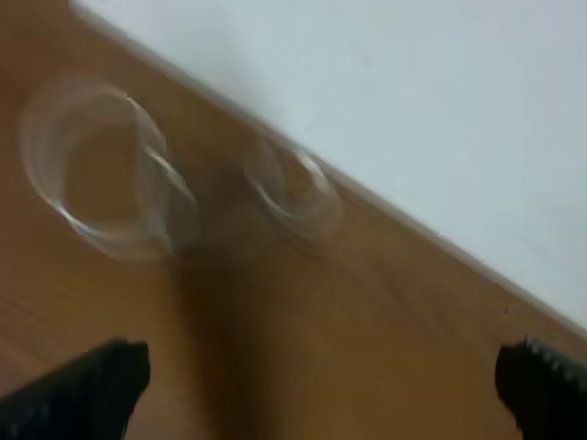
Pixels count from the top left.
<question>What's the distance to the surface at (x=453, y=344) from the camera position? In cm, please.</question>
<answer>49.5 cm</answer>
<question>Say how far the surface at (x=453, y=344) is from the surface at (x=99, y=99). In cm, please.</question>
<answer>51.6 cm</answer>
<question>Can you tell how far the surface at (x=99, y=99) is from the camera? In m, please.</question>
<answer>0.461 m</answer>
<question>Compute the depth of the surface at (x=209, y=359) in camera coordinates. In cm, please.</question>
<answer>38.5 cm</answer>
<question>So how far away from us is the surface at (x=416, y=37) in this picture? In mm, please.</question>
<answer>360 mm</answer>
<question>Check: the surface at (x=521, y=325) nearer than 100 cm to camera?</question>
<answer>Yes</answer>
